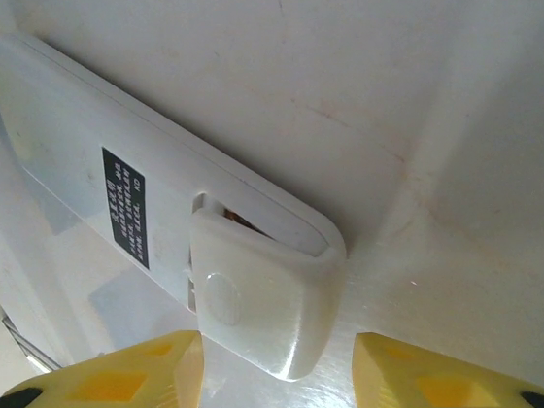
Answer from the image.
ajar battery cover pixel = (256,311)
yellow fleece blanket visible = Nope
